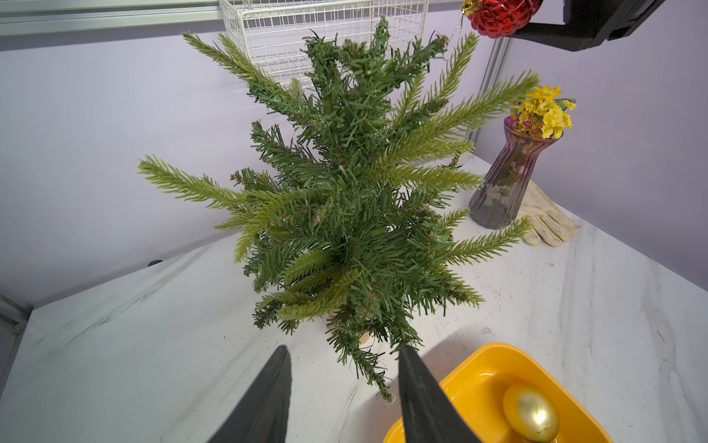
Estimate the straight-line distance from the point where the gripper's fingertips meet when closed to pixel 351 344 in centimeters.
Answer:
16.9

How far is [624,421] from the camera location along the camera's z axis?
1.091ft

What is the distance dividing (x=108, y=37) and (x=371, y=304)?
18.39 inches

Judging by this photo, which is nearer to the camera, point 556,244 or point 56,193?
point 56,193

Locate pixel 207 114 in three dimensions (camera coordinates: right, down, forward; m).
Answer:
(-0.251, -0.172, 0.441)

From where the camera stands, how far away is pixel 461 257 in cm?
24.6

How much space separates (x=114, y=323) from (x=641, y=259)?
3.349 feet

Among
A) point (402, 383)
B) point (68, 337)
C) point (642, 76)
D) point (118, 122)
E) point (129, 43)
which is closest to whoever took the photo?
point (402, 383)

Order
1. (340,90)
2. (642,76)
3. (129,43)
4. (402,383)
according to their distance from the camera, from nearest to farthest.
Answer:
1. (402,383)
2. (340,90)
3. (129,43)
4. (642,76)

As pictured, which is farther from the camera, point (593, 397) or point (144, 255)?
point (144, 255)

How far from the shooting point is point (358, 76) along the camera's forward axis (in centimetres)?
14.0

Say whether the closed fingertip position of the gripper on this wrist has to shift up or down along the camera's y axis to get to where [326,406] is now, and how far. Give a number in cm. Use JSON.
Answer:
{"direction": "down", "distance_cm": 19.7}

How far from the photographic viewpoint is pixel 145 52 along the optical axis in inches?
14.04

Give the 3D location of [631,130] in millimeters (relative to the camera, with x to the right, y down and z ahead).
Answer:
(594, -171, 520)

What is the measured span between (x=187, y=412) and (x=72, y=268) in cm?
36.9

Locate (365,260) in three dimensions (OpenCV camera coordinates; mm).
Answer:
(15, 36, 226)

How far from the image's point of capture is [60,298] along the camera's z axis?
1.611 ft

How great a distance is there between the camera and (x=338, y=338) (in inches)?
10.21

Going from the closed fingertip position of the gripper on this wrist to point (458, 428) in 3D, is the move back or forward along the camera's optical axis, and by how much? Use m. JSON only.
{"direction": "back", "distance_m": 0.036}

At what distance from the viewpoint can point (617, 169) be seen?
1.833 feet

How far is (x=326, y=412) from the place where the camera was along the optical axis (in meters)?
0.343

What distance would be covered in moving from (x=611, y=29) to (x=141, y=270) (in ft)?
2.425

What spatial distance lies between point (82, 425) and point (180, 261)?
25.8 cm

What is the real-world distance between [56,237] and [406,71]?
24.54 inches

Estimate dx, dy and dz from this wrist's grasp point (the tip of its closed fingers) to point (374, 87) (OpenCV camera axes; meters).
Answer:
(0.015, -0.126, 0.058)

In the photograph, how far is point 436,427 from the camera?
61mm

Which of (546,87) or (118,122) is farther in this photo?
(546,87)
